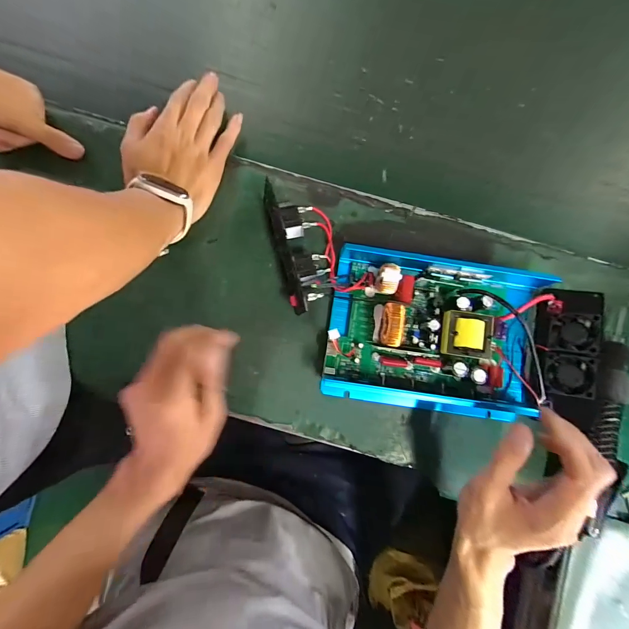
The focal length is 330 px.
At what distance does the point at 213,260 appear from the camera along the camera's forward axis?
37.5cm

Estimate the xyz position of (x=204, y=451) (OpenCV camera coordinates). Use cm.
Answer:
(-10.1, 12.7, 30.3)

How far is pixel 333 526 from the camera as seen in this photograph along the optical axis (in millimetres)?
477

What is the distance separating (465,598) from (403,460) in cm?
11.9

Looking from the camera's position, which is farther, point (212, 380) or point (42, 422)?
point (42, 422)

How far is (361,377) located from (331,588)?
0.900ft

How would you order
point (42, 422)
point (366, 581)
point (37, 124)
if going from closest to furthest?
1. point (42, 422)
2. point (37, 124)
3. point (366, 581)

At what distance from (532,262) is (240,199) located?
0.348 meters

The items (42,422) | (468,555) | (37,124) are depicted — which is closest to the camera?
(468,555)

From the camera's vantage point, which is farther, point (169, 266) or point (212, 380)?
point (169, 266)

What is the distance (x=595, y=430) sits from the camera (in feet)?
1.076

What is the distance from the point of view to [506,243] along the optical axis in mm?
369

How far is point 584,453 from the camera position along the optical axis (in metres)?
0.232

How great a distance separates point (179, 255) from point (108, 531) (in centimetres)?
27.0

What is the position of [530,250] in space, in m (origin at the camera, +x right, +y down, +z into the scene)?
(0.244, -0.072, 0.370)

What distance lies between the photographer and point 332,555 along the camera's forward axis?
0.433m

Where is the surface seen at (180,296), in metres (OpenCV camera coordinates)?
(-0.151, -0.020, 0.370)

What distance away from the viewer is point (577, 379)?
320 millimetres

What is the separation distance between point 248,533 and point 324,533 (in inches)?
4.55

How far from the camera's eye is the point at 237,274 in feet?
1.240

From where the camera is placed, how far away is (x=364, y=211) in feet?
1.261

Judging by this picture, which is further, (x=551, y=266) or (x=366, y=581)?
(x=366, y=581)

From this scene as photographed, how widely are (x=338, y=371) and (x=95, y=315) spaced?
0.863 feet
